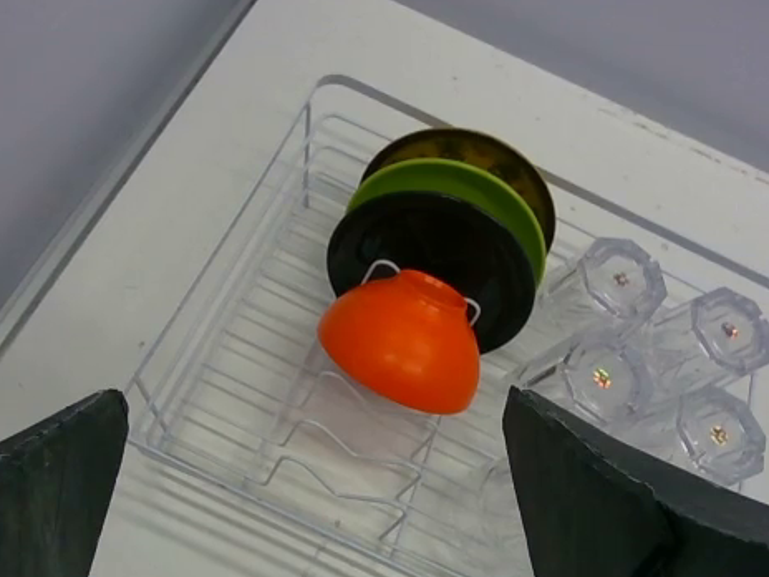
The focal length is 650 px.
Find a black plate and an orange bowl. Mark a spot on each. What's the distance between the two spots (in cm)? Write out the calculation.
Black plate: at (440, 236), depth ~ 42.9 cm
Orange bowl: at (398, 332), depth ~ 37.9 cm
Offset across the image ~ 7.1 cm
Depth offset = 42.9 - 37.9 = 5.0 cm
Straight-line distance = sqrt(offset across the image**2 + depth offset**2) = sqrt(7.1**2 + 5.0**2) = 8.7 cm
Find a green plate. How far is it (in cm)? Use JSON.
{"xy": [431, 174], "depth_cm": 42.8}
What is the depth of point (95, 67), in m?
0.49
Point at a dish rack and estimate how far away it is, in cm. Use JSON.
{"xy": [241, 402], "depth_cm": 47.4}
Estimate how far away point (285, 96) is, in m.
0.60
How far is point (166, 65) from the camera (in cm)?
59.7
